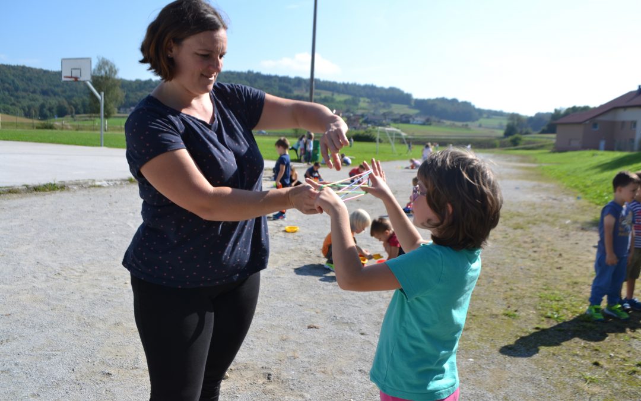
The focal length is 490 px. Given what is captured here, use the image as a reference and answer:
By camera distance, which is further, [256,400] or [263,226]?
[256,400]

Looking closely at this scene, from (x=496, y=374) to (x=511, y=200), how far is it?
12.5 m

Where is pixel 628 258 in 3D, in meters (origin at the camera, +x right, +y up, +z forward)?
(3.54, -0.67, 5.68)

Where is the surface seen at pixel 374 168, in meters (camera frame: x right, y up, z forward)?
(0.27, 0.16, 2.47)

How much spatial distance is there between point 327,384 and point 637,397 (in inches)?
91.4

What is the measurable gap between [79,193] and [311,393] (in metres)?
10.2

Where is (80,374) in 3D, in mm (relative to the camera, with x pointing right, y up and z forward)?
(-1783, -1291, 3674)

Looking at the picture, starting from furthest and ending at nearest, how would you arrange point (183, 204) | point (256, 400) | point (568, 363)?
point (568, 363), point (256, 400), point (183, 204)

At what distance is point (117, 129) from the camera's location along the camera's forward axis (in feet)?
219

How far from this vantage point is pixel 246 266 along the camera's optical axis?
7.54 ft

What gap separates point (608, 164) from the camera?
24.7m

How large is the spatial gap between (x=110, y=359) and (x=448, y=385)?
2911 millimetres

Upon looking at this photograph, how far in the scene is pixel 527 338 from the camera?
4.79 meters

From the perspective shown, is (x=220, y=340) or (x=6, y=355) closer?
(x=220, y=340)

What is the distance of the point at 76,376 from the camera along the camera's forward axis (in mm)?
3645

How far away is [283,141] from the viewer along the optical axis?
1288 centimetres

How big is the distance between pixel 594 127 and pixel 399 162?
42.5 m

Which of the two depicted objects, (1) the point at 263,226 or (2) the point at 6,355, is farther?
(2) the point at 6,355

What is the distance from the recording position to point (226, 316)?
2316 millimetres

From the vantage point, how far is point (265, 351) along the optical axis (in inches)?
167

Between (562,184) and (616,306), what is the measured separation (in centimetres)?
1779

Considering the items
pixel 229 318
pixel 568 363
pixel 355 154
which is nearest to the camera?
pixel 229 318

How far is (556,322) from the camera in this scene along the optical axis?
17.1 ft
